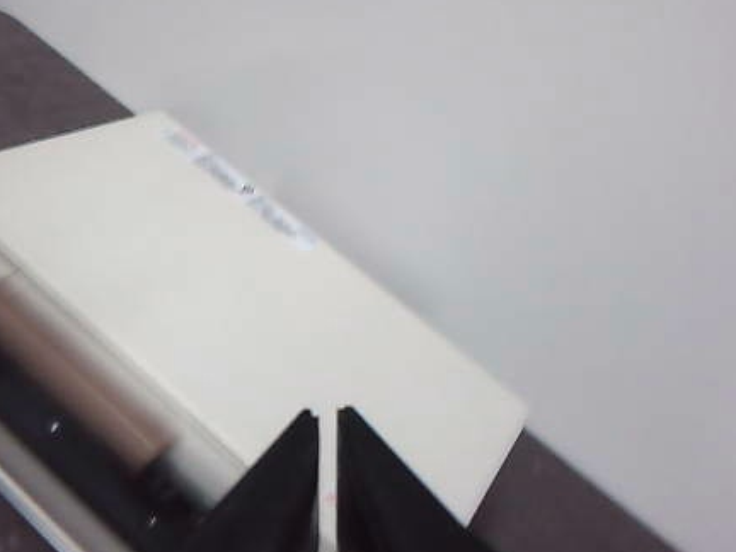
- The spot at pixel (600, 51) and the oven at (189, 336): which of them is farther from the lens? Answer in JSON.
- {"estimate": "spot at pixel (600, 51)"}
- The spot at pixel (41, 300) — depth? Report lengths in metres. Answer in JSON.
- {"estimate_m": 0.41}
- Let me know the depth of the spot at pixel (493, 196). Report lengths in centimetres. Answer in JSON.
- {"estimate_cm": 76}
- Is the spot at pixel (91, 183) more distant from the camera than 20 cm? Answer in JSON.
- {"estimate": true}
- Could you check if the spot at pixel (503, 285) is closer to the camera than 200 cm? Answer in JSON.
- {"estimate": true}
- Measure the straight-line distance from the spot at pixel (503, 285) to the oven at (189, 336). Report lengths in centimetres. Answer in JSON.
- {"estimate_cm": 43}
